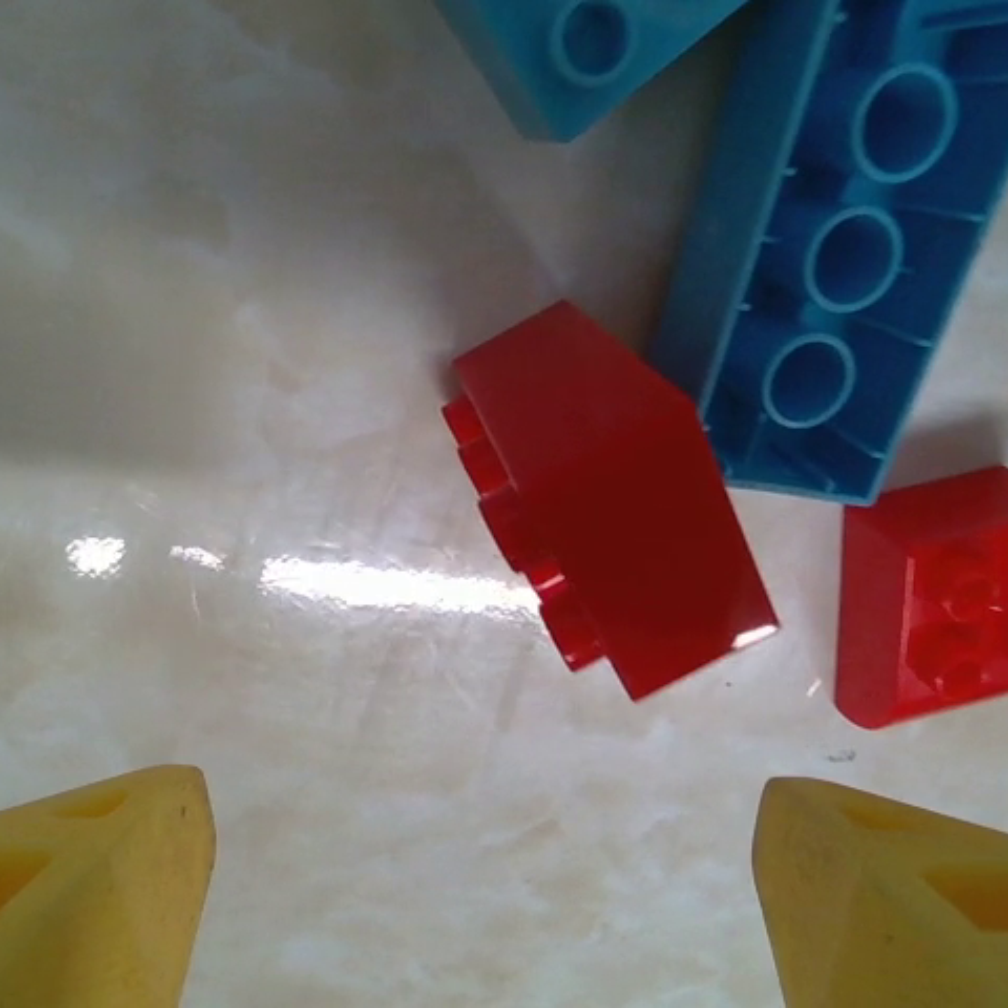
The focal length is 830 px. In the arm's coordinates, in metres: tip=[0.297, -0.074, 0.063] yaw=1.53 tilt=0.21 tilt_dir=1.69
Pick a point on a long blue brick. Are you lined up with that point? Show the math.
Long blue brick: pixel (862, 234)
Where the gripper would land: (424, 590)
Gap right in the image ≈ 0.055 m
Gap up in the image ≈ 0.059 m
Image right, in the arm's axes = (cos(yaw), sin(yaw)) = (cos(1.53), sin(1.53)) = (0.041, 0.999)
Image up, in the arm's axes = (-sin(yaw), cos(yaw)) = (-0.999, 0.041)
Move = gap right × image right + gap up × image up = 0.055 × (0.041, 0.999) + 0.059 × (-0.999, 0.041) = (-0.057, 0.057) m
Target = tip + move = (0.297, -0.074) + (-0.057, 0.057) = (0.240, -0.017) m
Length of the move = √((-0.057)² + 0.057²) = 0.081 m
Lined up (within 0.02 m)? 0.081 ≥ 0.02, so no
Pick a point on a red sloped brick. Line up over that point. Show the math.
Red sloped brick: pixel (610, 494)
Where the gripper would land: (424, 590)
Gap right in the image ≈ 0.014 m
Gap up in the image ≈ 0.037 m
Image right, in the arm's axes = (cos(yaw), sin(yaw)) = (cos(1.53), sin(1.53)) = (0.041, 0.999)
Image up, in the arm's axes = (-sin(yaw), cos(yaw)) = (-0.999, 0.041)
Move = gap right × image right + gap up × image up = 0.014 × (0.041, 0.999) + 0.037 × (-0.999, 0.041) = (-0.036, 0.016) m
Target = tip + move = (0.297, -0.074) + (-0.036, 0.016) = (0.261, -0.058) m
Length of the move = √((-0.036)² + 0.016²) = 0.039 m
Already lined up (within 0.02 m)? 0.039 ≥ 0.02, so no
